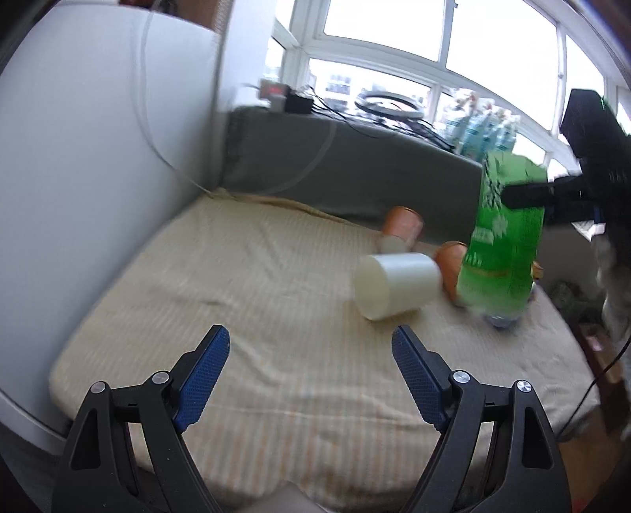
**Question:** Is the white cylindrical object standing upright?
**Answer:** No, it's on its side.

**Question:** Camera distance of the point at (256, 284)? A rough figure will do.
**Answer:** approx. 291 mm

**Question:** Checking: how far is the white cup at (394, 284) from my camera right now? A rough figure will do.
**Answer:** approx. 237 mm

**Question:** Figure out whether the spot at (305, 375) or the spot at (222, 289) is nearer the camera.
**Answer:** the spot at (305, 375)

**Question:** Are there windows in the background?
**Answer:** Yes, there are.

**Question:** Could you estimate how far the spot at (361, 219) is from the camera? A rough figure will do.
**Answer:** approx. 514 mm

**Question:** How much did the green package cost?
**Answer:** The photo doesn't show its price, so I can't tell.

